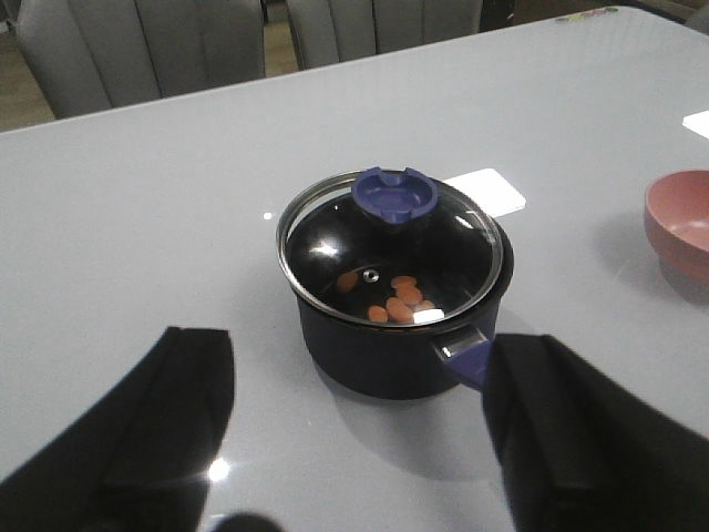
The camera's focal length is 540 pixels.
What depth would a depth sensor at the camera report for the point at [157, 84] in inches? Digits only.
Answer:
49.7
Where along the depth axis is the point at [23, 388], counting from the camera in inches? Digits only.
Answer:
17.1
The point at [195, 280] is how far from the camera in inches? Digits only.
Answer:
20.5
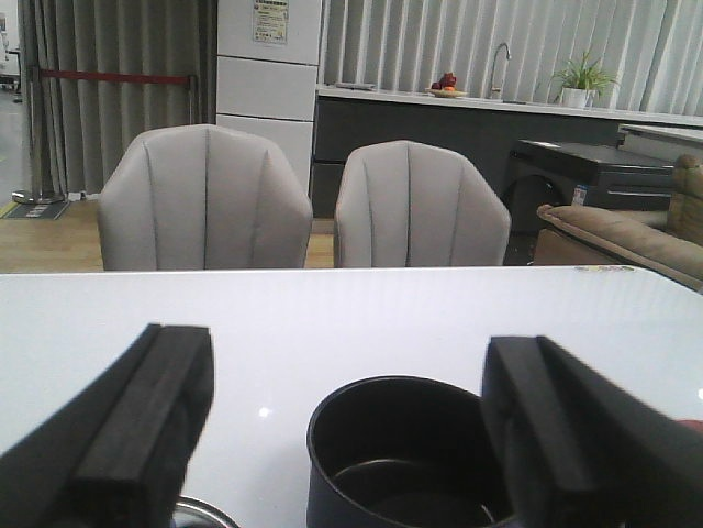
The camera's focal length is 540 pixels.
What depth would a depth sensor at the camera report for the point at [468, 224] in inches? Digits only.
Answer:
56.0
Where along the depth axis is the point at [230, 211], counting from the camera in inches? Digits only.
Answer:
52.2
The point at [291, 389] is how far from the camera in inches? Digits only.
Answer:
23.4
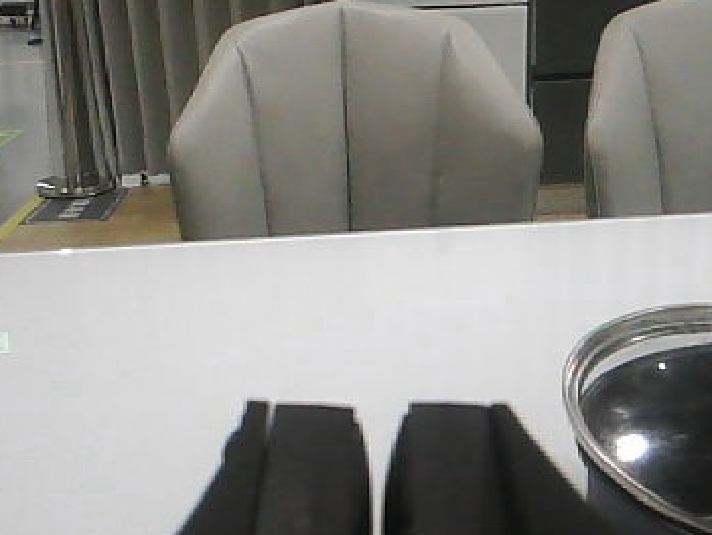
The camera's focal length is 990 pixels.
What depth would a depth sensor at the camera report for the point at [530, 475] in inches? Digits only.
Answer:
3.7
Where along the depth axis is the point at [216, 183], counting from the camera in inches? Digits only.
Answer:
49.4
The point at [422, 284] is how far from the camera in inches? Digits only.
Answer:
30.3
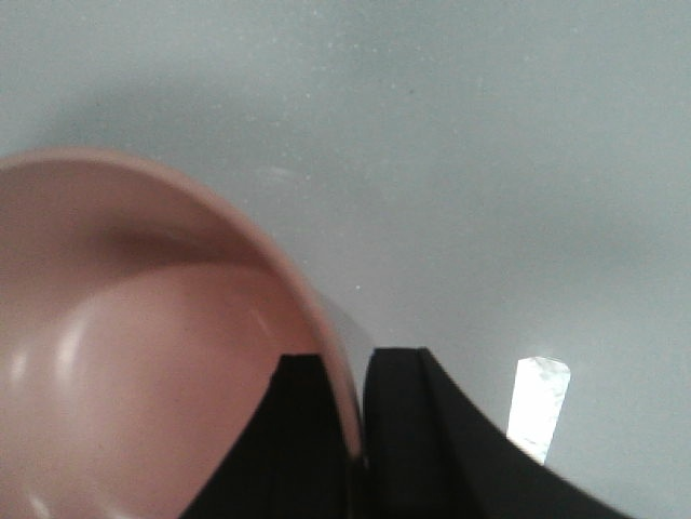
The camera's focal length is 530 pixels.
What depth would a depth sensor at the camera report for the point at [518, 229] in inches? Digits only.
Answer:
6.1
Where along the depth axis is the point at [655, 478], counting from the camera in inches? Digits only.
Answer:
6.1
The point at [408, 253] is how far from the camera in inches? Digits only.
Answer:
6.4
